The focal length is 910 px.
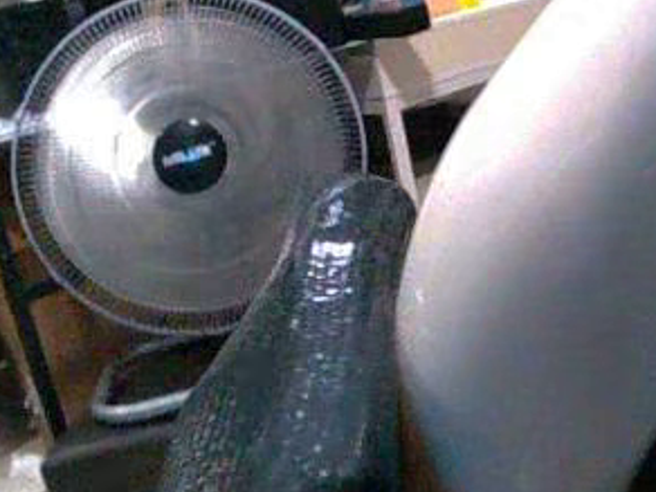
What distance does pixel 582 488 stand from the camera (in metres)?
0.064

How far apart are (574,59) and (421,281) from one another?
1.9cm

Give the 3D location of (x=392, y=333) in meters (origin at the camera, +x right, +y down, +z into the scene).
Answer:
(0.005, 0.006, 0.066)

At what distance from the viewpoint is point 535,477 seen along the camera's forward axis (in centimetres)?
6.3

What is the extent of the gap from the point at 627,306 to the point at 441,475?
0.018m

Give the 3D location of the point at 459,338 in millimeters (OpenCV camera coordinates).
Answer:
(9, 6, 62)

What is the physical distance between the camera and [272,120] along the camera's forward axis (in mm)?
1104

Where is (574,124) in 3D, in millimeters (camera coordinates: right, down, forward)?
(16, -8, 57)

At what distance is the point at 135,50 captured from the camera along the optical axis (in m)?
1.096

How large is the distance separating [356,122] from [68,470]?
1.701ft

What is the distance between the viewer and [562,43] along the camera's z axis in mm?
58

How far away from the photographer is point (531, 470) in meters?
0.063

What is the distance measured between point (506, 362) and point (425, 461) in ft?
0.033

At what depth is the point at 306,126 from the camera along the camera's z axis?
1111 millimetres

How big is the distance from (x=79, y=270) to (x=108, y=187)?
10.3 centimetres

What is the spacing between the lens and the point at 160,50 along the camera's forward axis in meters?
1.097

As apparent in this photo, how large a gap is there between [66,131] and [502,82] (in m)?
1.086

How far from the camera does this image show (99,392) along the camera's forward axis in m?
1.186
